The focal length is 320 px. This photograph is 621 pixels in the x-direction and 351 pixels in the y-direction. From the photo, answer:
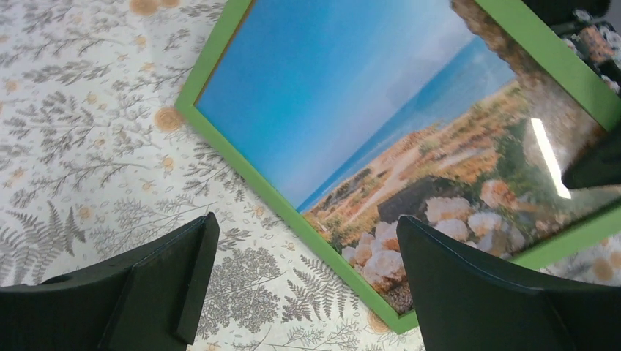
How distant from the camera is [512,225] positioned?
1.059 ft

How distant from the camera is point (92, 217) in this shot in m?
0.397

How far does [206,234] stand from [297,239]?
316mm

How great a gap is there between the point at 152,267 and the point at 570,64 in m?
0.329

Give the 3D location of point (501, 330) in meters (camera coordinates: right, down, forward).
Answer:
(0.041, 0.033, 0.067)

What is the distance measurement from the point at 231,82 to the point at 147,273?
33.3cm

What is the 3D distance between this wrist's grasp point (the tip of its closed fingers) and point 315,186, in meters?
0.247

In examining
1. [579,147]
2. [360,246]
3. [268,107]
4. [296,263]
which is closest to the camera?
[579,147]

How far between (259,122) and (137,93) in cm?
20.7

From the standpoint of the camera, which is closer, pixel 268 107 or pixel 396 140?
pixel 396 140

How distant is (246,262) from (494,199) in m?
0.306

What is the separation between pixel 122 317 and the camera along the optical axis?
0.243ft

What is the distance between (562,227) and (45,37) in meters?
0.691

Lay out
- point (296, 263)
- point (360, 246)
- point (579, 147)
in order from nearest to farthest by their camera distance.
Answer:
point (579, 147) → point (360, 246) → point (296, 263)

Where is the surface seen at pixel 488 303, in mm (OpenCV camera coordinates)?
(41, 29, 72)

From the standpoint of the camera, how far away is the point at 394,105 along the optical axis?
32.3 centimetres

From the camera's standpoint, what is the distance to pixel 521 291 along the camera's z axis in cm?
6.1

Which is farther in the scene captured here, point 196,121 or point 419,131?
point 196,121

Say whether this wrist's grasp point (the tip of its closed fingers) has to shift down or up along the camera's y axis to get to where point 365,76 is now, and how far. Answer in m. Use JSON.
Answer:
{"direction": "up", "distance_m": 0.124}

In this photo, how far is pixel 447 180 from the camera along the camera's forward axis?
1.096 feet

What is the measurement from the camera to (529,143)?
29.0 centimetres

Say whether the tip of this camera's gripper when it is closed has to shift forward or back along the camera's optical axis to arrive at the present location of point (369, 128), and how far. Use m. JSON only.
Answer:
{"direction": "forward", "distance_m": 0.193}

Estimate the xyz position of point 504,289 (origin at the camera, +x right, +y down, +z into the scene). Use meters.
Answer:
(0.041, 0.023, 0.066)

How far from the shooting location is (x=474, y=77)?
289 mm

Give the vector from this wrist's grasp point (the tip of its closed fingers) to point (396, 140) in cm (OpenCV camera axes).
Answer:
(9.2, -6.0, 18.7)

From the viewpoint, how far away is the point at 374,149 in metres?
0.349

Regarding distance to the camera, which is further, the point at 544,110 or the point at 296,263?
the point at 296,263
